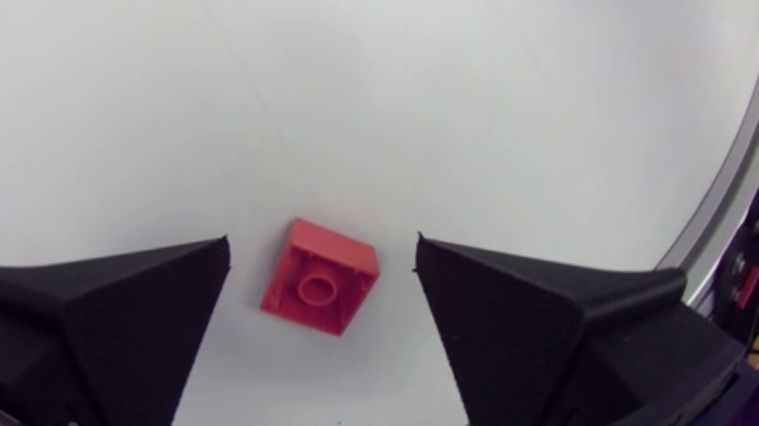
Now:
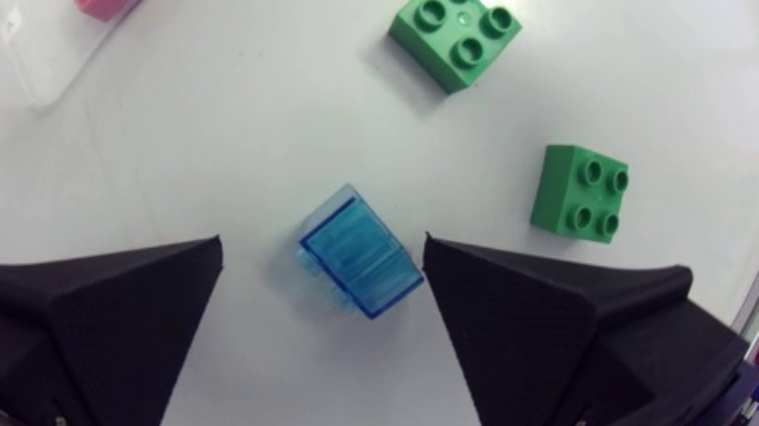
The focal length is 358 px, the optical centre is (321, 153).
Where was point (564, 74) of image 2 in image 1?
out of view
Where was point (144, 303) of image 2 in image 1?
on the gripper
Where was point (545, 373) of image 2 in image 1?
on the gripper
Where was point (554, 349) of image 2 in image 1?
on the gripper
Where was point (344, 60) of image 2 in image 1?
out of view
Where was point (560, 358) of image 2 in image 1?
on the gripper
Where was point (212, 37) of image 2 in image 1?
out of view
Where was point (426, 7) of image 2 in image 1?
out of view
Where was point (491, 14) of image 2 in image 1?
out of view
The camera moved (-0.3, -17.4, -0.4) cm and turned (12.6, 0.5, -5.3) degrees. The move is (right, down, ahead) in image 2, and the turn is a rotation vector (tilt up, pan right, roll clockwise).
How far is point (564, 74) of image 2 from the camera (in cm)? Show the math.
In image 1: out of view, so can't triangulate
Estimated depth ≈ 11.7 cm
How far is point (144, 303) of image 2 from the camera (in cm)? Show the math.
In image 1: it moves with the camera, so can't triangulate
Estimated depth ≈ 6.4 cm
